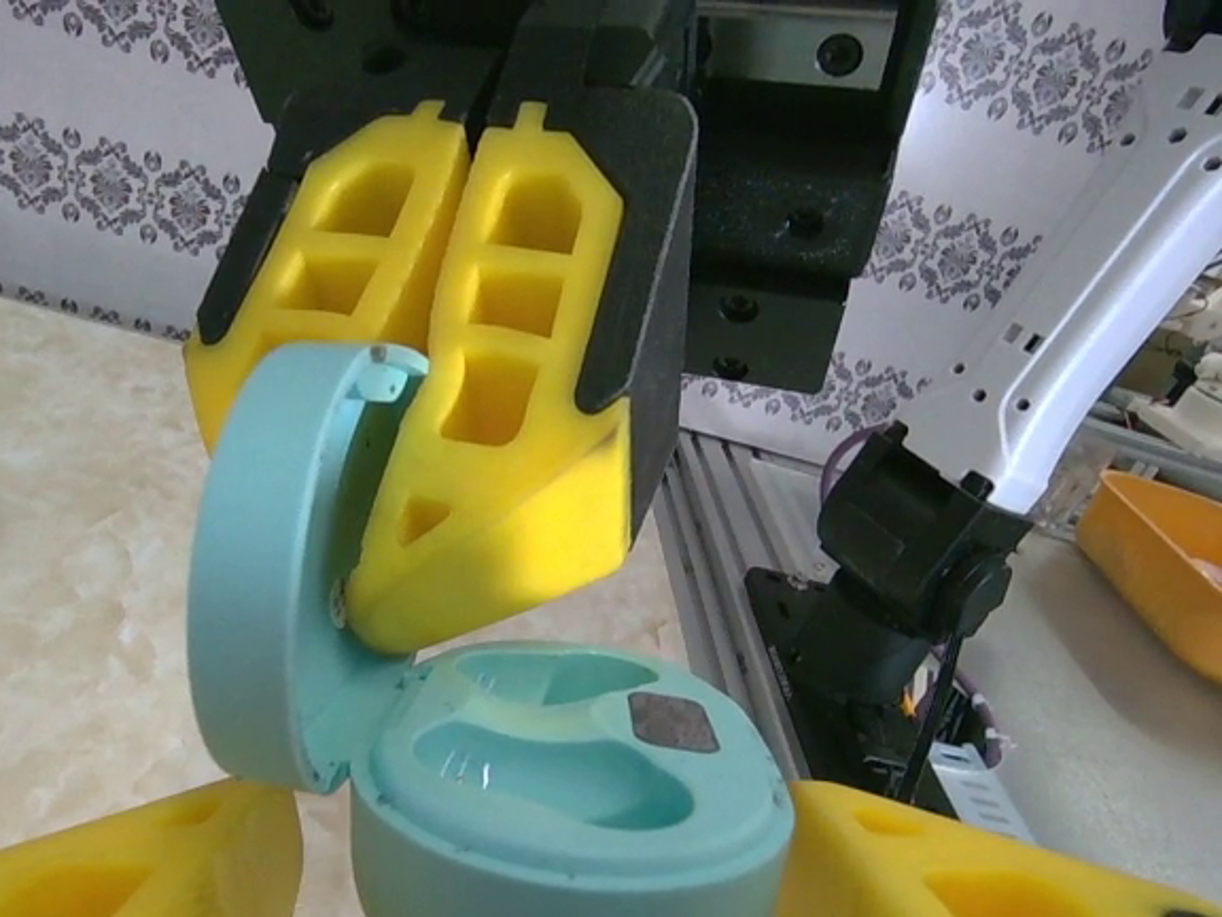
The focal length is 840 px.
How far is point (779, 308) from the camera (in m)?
0.136
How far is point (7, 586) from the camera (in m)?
0.368
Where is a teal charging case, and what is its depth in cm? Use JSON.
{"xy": [607, 754], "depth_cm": 7.6}
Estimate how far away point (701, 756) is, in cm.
7.6
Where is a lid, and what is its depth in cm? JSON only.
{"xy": [257, 688], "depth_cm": 6.4}
